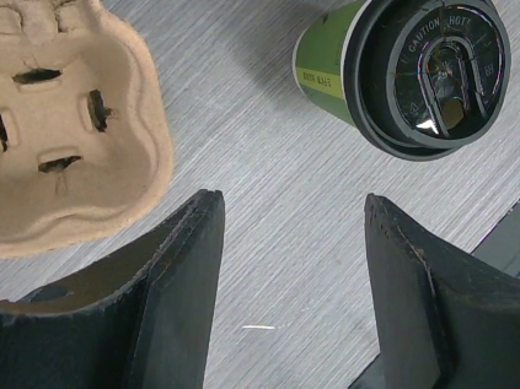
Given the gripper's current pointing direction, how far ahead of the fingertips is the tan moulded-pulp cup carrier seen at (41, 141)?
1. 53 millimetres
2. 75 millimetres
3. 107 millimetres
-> 2
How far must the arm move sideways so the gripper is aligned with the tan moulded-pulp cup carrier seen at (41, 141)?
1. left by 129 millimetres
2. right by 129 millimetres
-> 1
